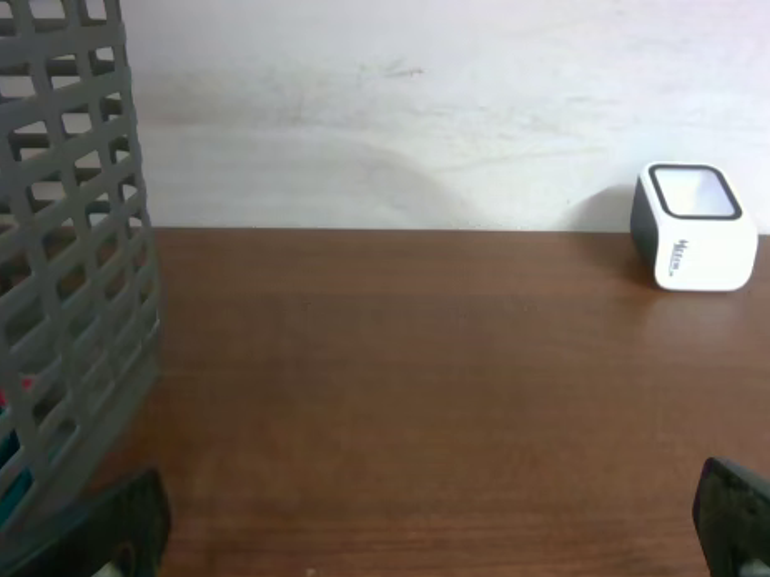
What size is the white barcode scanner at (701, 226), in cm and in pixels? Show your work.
Actual size: about 11.7 cm
Edges: (631, 226), (754, 226)
Size in the image = 754 - 631 = 123 px
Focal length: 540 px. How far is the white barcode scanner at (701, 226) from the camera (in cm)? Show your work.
Depth = focal length * actual size / size in the image = 540 * 11.7 / 123 = 51.4 cm
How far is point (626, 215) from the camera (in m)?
0.624
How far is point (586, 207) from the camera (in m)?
0.621
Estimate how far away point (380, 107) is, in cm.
57.1
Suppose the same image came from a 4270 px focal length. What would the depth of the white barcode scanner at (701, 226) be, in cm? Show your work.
Depth = focal length * actual size / size in the image = 4270 * 11.7 / 123 = 406.2 cm
